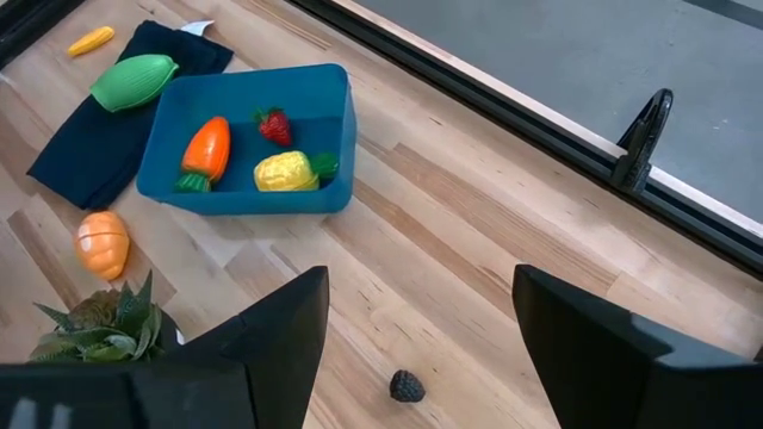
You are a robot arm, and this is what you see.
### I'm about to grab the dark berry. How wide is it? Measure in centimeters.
I'd estimate 2.7 centimeters.

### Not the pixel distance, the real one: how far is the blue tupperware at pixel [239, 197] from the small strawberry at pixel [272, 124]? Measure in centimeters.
Just about 9.2 centimeters.

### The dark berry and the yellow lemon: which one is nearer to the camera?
The dark berry.

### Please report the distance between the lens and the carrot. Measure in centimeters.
That's 37.6 centimeters.

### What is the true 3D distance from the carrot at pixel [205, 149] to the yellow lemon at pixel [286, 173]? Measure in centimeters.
Around 10.2 centimeters.

